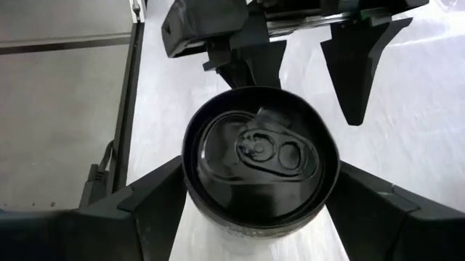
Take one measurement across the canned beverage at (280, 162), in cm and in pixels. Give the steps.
Real size ≈ 5.8 cm
Edges: (183, 162), (338, 162)
Apparent size = 338 − 183 = 155 px
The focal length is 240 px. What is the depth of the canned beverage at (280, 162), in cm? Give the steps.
Distance = focal length × real size ÷ apparent size = 240 × 5.8 ÷ 155 = 9.0 cm
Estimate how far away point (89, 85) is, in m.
1.426
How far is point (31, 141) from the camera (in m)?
1.234
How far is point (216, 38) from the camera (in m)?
0.122
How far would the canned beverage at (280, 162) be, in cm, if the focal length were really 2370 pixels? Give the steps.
Distance = focal length × real size ÷ apparent size = 2370 × 5.8 ÷ 155 = 88.7 cm
